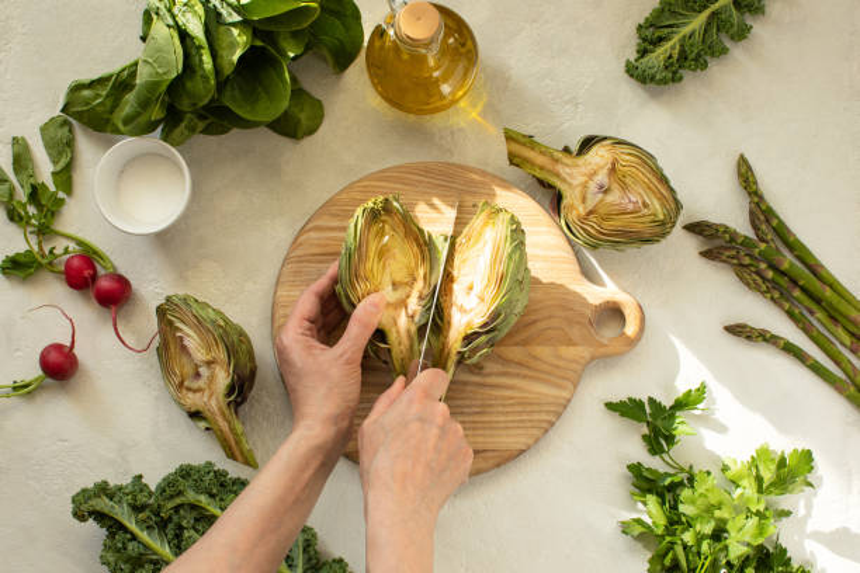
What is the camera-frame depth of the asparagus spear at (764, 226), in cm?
103.6
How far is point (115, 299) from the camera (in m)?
1.008
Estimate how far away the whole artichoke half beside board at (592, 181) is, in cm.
98.6
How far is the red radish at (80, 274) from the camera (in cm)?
101.6
